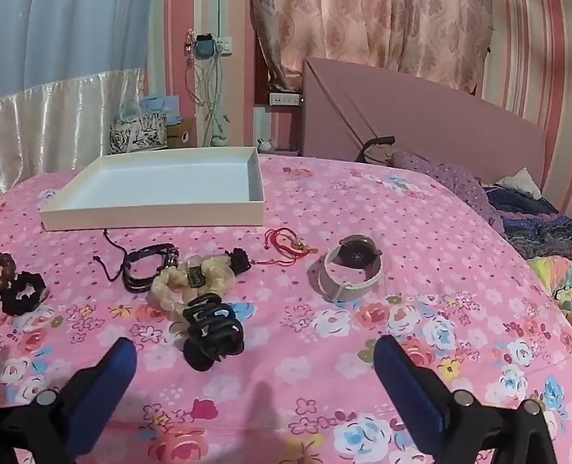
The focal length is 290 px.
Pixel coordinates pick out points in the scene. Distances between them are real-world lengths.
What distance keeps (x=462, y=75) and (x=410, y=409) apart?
6.353 ft

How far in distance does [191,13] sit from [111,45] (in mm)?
613

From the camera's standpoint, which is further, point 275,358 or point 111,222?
point 111,222

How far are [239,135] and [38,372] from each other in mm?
1420

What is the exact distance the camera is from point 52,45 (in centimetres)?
45.3

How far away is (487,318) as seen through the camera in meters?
0.248

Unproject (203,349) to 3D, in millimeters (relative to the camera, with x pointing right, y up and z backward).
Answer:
(-54, -78, -174)

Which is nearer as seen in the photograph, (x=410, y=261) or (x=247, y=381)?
(x=247, y=381)

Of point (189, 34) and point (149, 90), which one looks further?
point (149, 90)

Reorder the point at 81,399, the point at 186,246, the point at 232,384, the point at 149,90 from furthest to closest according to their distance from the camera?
1. the point at 149,90
2. the point at 186,246
3. the point at 232,384
4. the point at 81,399

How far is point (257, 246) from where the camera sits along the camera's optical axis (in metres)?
0.332

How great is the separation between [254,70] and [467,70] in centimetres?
129.2

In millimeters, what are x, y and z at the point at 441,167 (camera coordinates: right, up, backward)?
(715, 302, -1156)

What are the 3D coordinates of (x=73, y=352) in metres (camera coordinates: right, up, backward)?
(-0.177, -0.100, -0.176)

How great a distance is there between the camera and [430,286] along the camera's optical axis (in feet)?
0.948

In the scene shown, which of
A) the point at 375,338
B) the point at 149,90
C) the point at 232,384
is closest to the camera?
the point at 232,384

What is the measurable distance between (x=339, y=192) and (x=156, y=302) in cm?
32.8

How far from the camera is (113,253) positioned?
0.976ft

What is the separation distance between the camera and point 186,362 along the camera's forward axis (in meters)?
0.194

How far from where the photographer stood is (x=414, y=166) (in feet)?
3.650

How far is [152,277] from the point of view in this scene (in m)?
0.253

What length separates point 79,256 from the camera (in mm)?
284

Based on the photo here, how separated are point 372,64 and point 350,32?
0.211 meters
